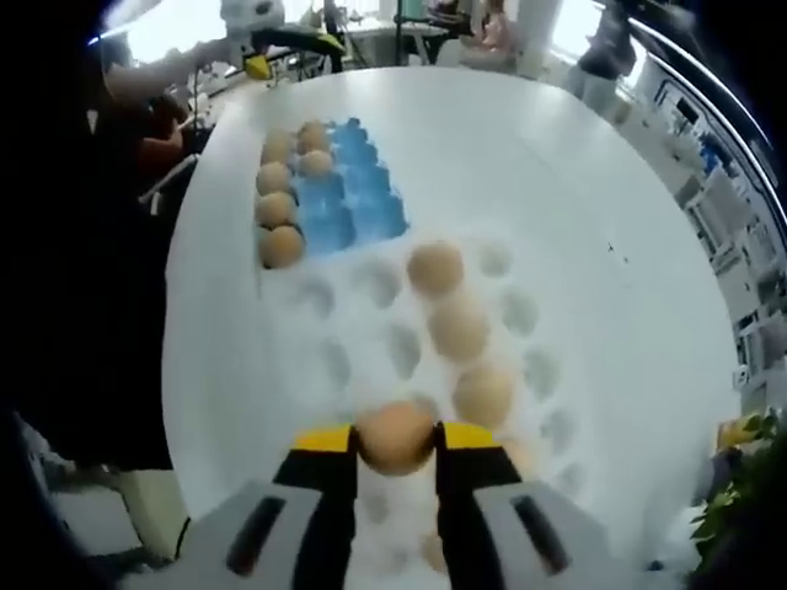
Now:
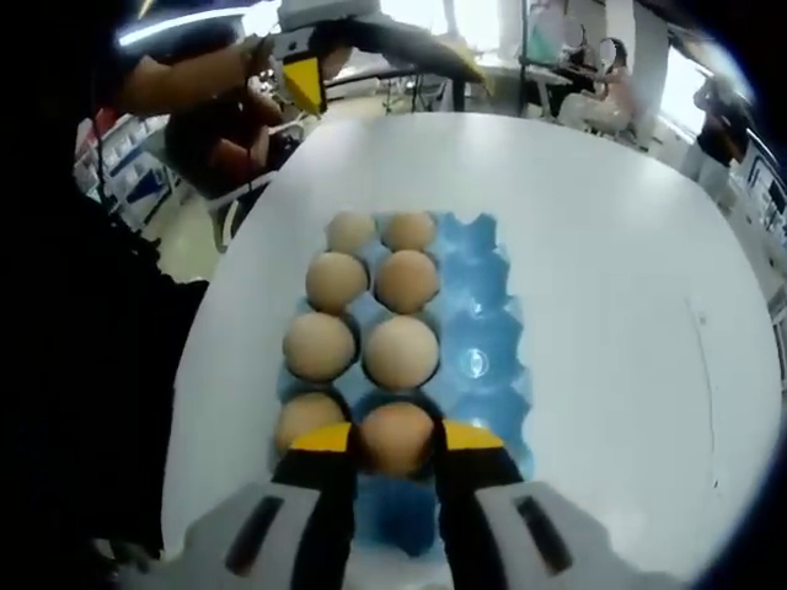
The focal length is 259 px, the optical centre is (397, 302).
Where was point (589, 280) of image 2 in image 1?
[427, 136]
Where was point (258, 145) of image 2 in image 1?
[174, 138]
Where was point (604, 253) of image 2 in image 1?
[439, 125]
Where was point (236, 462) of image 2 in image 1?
[228, 279]
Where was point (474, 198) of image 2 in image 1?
[348, 117]
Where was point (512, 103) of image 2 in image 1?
[389, 59]
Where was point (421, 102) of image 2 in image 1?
[304, 74]
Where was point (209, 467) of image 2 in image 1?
[206, 300]
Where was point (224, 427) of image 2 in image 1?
[215, 265]
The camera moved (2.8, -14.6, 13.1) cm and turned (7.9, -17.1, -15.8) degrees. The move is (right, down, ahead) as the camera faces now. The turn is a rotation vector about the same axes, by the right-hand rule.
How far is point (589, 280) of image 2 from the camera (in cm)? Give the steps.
Same point in image 1: (427, 136)
Lens distortion: too large to triangulate
Depth ≈ 18.2 cm
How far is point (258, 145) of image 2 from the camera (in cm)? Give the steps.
Same point in image 1: (174, 138)
Lens distortion: too large to triangulate
Depth ≈ 59.5 cm
